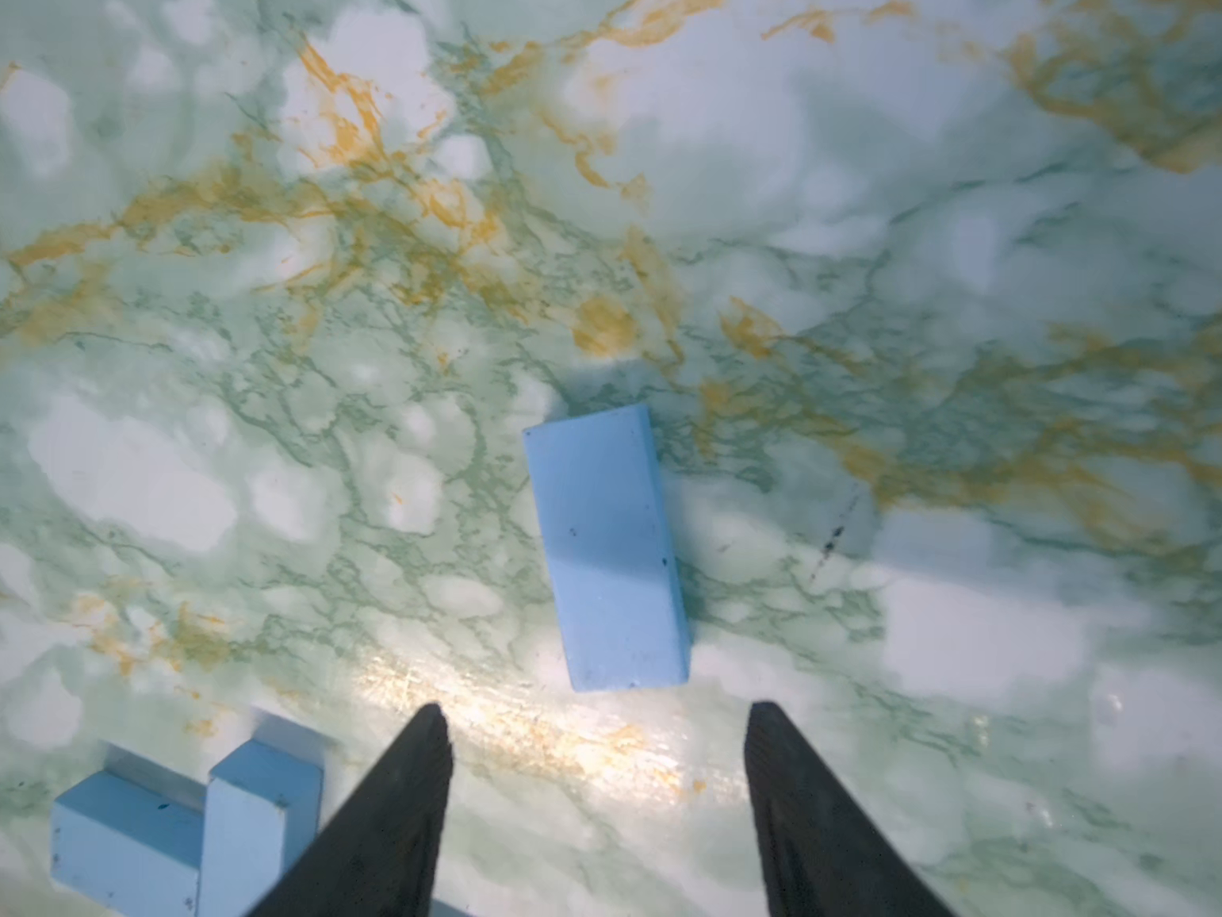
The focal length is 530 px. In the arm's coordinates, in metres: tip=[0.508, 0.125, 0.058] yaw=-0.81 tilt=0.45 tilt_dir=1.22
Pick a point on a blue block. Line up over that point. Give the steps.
Blue block: at (123, 835)
Spot straight below the gripper: (612, 658)
Gap right in the picture ≈ -0.158 m
Gap up in the picture ≈ -0.075 m
Picture right, in the arm's axes = (cos(yaw), sin(yaw)) = (cos(-0.81), sin(-0.81)) = (0.689, -0.724)
Picture up, in the arm's axes = (-sin(yaw), cos(yaw)) = (0.724, 0.689)
Move = gap right × picture right + gap up × picture up = -0.158 × (0.689, -0.724) + (-0.075) × (0.724, 0.689) = (-0.163, 0.063) m
New position = tip + move = (0.508, 0.125) + (-0.163, 0.063) = (0.345, 0.188) m
Distance to move = √((-0.163)² + 0.063²) = 0.175 m
Lined up before the move (within 0.02 m)? 0.175 ≥ 0.02, so no
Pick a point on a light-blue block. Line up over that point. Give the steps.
Light-blue block: at (593, 469)
Spot straight below the gripper: (612, 658)
Gap right in the picture ≈ -0.005 m
Gap up in the picture ≈ 0.042 m
Picture right, in the arm's axes = (cos(yaw), sin(yaw)) = (cos(-0.81), sin(-0.81)) = (0.689, -0.724)
Picture up, in the arm's axes = (-sin(yaw), cos(yaw)) = (0.724, 0.689)
Move = gap right × picture right + gap up × picture up = -0.005 × (0.689, -0.724) + 0.042 × (0.724, 0.689) = (0.027, 0.033) m
New position = tip + move = (0.508, 0.125) + (0.027, 0.033) = (0.535, 0.158) m
Distance to move = √(0.027² + 0.033²) = 0.043 m
Lined up before the move (within 0.02 m)? 0.043 ≥ 0.02, so no
